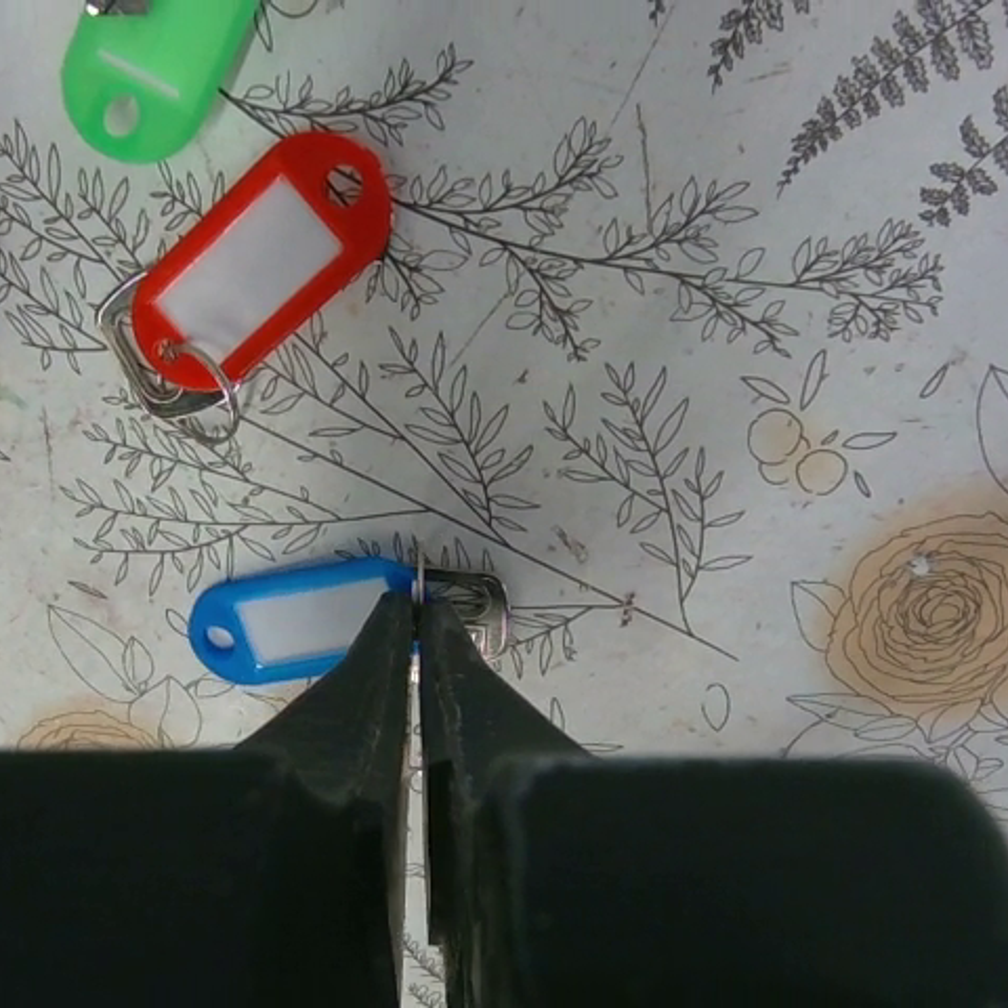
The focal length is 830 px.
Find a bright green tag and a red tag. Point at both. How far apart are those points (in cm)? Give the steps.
Bright green tag: pixel (145, 74), depth ≈ 11.3 cm
Red tag: pixel (280, 246), depth ≈ 12.7 cm
Difference across the image ≈ 2.5 cm
Depth difference = 12.7 - 11.3 = 1.4 cm
Straight-line distance = √(difference across the image² + depth difference²) = √(2.5² + 1.4²) = 2.9 cm
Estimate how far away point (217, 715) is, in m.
0.168
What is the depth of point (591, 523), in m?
0.144
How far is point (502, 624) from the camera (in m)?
0.154
